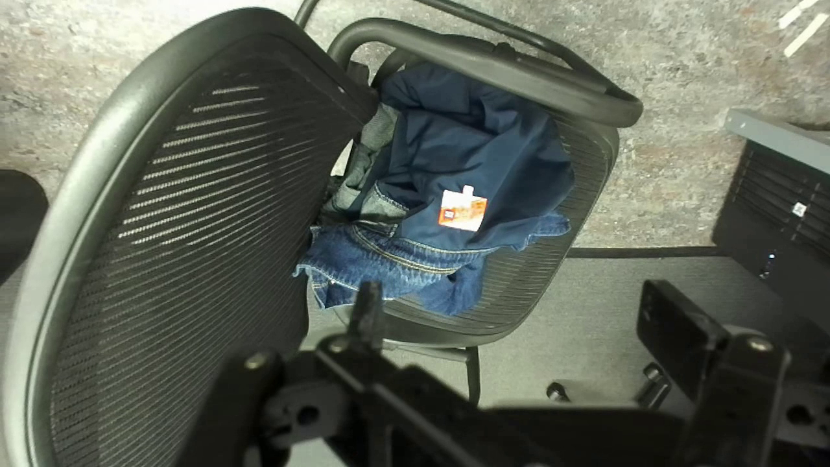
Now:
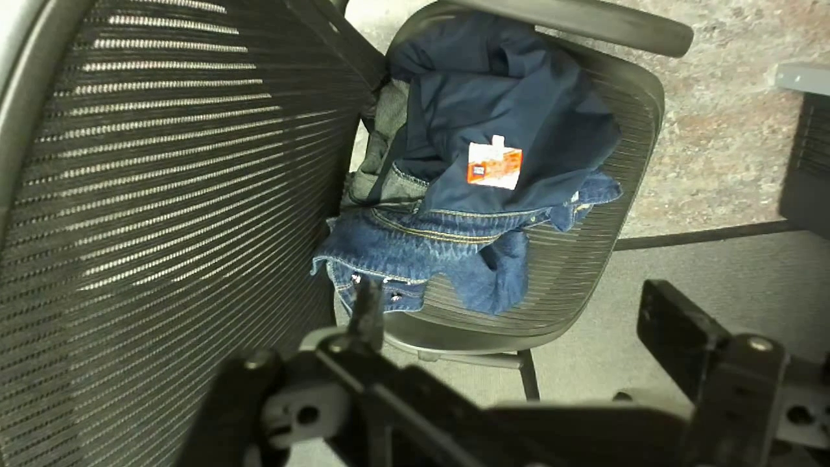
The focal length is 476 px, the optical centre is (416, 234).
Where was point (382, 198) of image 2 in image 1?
[362, 213]
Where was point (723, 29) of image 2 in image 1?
[685, 71]
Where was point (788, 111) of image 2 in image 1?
[731, 151]
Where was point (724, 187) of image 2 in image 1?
[668, 211]
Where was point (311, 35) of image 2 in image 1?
[322, 95]
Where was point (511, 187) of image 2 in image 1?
[474, 229]
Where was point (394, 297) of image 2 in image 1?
hidden
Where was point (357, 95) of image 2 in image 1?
[351, 129]
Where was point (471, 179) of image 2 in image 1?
[441, 221]
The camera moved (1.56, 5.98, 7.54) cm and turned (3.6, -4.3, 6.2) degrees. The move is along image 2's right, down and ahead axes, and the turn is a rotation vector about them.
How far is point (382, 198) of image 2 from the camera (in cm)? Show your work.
Same point in image 1: (362, 213)
Lens distortion: small
Corrected for the turn = (362, 213) rotated by (-3.6, 4.3, -6.2) degrees = (398, 247)
Parallax in y = 247 - 198 = 49 px
Pixels from centre = 247 - 234 = 13 px
Depth = (focal length * move down - pixels from centre * move ahead) / parallax = (476 * 5.98 - 13 * 7.54) / 49 = (2846.48 - 98.02) / 49 = 2748.46 / 49 = 56.1 cm
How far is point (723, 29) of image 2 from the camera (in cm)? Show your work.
Same point in image 1: (685, 71)
Lens distortion: small
Corrected for the turn = (685, 71) rotated by (-3.6, 4.3, -6.2) degrees = (709, 67)
Parallax in y = 67 - 29 = 38 px
Pixels from centre = 67 - 234 = -167 px
Depth = (focal length * move down - pixels from centre * move ahead) / parallax = (476 * 5.98 - (-167) * 7.54) / 38 = (2846.48 - (-1259.18)) / 38 = 4105.66 / 38 = 108.0 cm
